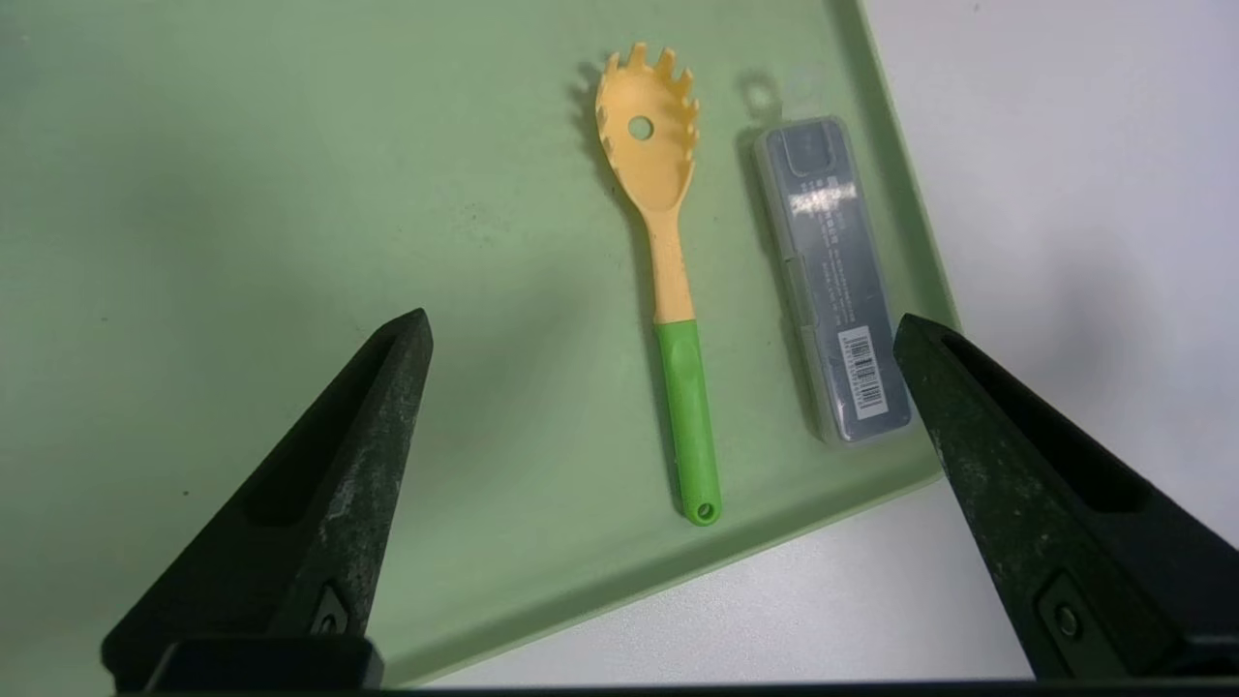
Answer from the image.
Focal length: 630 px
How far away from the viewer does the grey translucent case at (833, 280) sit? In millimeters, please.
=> 236 mm.
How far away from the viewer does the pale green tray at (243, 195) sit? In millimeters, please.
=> 219 mm.
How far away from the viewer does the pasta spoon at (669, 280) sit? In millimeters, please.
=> 228 mm.
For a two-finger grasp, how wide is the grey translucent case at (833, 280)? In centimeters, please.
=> 3.6 cm.
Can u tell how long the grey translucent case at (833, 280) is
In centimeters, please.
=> 12.4 cm.
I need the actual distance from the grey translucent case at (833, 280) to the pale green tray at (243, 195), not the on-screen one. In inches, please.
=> 8.5 in.
